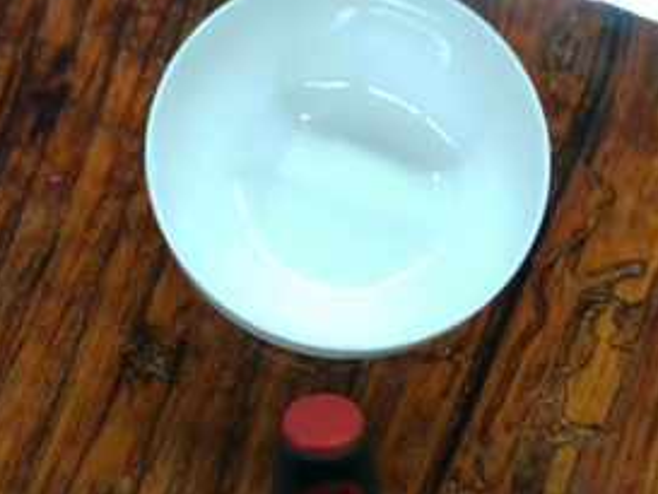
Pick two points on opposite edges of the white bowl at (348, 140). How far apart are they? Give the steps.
Physical span ≈ 15.4 cm
Edges: (167, 237), (529, 83)
Span in pixels = √((529 - 167)² + (237 - 83)²) = 393 px
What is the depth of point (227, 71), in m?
0.44
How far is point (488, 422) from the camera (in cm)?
47.0
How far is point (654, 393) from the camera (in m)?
0.48
